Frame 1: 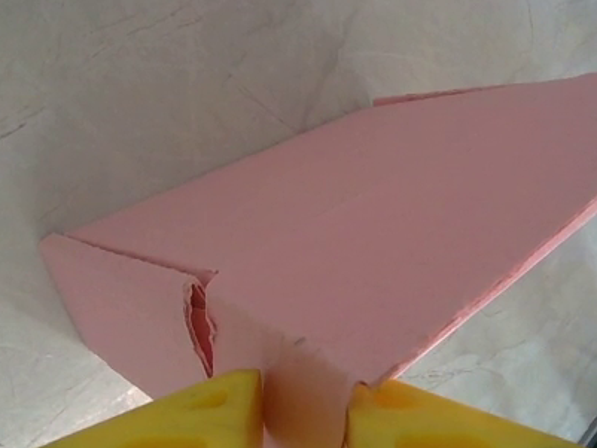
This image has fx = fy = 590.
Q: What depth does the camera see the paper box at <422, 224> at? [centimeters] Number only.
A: 11.8
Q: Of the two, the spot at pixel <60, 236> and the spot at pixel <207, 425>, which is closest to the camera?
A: spot at pixel <207, 425>
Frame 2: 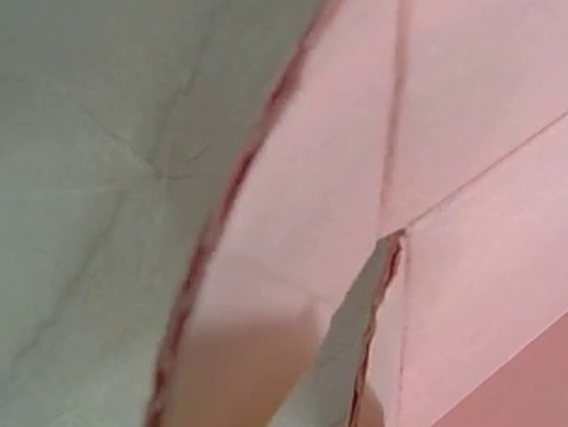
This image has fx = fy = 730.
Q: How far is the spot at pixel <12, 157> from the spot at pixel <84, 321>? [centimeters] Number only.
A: 4.1
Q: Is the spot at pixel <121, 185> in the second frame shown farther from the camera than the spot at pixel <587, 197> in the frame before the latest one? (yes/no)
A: yes
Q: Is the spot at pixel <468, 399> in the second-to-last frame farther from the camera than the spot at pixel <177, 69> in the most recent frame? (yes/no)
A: yes
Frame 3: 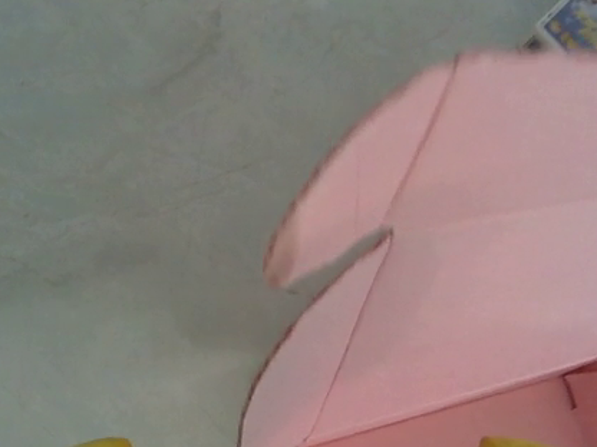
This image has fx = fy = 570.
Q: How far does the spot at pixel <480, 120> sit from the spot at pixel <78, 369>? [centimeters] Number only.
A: 17.2
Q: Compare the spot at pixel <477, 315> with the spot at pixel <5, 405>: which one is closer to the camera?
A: spot at pixel <477, 315>
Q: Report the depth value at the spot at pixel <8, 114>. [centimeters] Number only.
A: 22.9
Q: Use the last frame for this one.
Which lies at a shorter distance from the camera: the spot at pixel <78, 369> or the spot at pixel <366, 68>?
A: spot at pixel <78, 369>
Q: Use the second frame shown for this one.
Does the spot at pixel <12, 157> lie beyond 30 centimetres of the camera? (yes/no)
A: no
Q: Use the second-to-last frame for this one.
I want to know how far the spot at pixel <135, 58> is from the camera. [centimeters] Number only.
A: 17.9
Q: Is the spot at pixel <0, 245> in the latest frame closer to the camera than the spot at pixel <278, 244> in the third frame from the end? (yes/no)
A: no
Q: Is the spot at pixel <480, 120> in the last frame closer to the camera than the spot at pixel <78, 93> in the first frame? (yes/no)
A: yes
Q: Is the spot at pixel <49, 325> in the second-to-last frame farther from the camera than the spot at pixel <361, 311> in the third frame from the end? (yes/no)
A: yes
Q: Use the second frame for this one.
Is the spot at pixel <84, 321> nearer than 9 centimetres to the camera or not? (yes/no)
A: no
